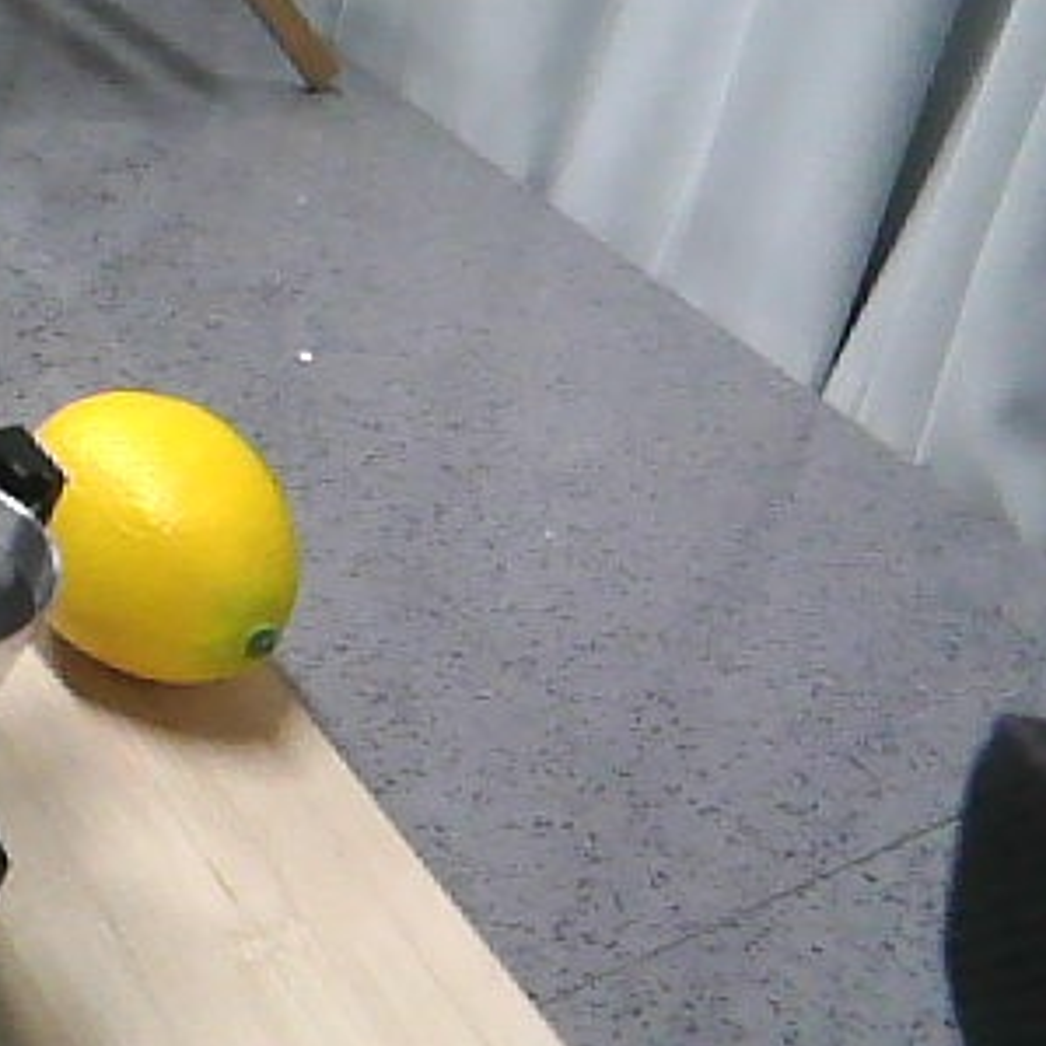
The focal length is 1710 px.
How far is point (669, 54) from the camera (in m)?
0.801
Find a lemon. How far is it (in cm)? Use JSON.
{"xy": [173, 523], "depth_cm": 40.3}
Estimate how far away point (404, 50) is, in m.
0.917
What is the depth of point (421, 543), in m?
0.558
